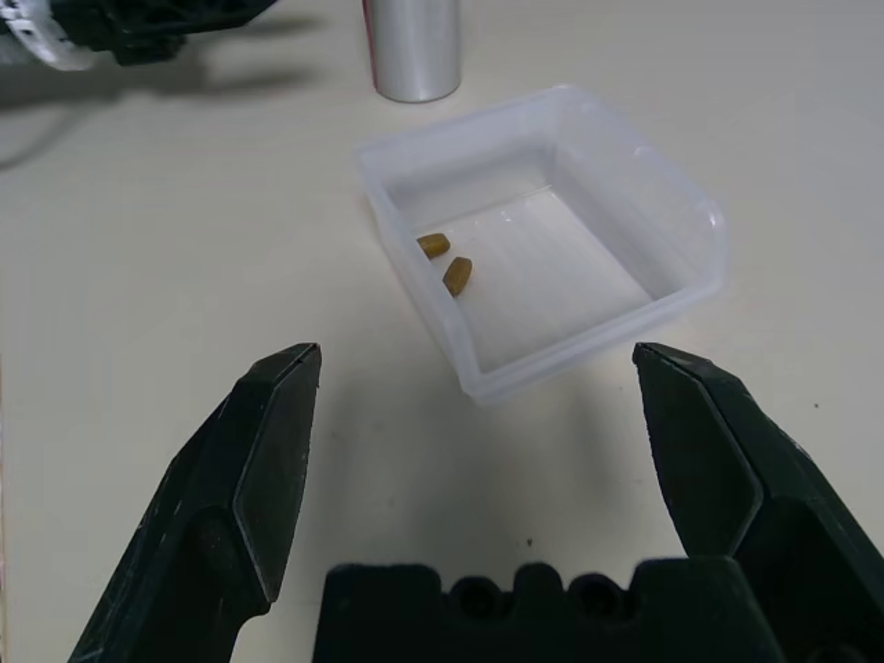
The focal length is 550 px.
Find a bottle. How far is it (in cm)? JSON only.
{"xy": [412, 33], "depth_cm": 29.0}
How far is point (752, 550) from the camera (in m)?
0.08
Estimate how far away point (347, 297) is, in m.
0.23
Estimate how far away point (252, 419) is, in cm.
9.4
